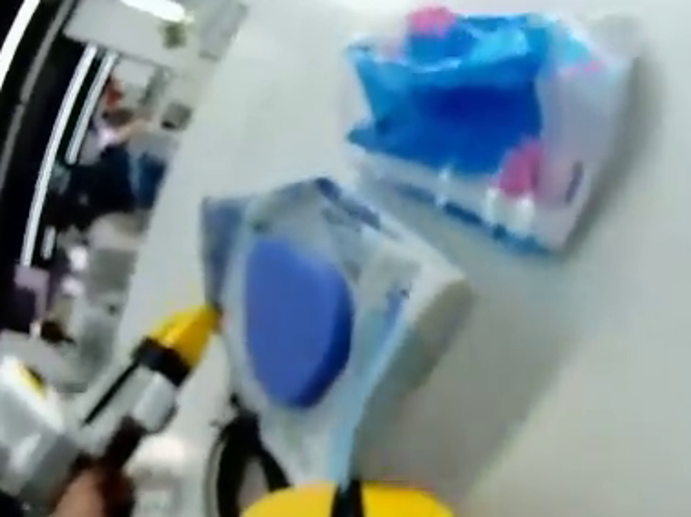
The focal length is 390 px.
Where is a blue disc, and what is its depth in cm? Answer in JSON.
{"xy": [298, 305], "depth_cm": 16.2}
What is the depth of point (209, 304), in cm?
25.8
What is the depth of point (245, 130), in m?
0.401
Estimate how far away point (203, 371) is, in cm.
33.4
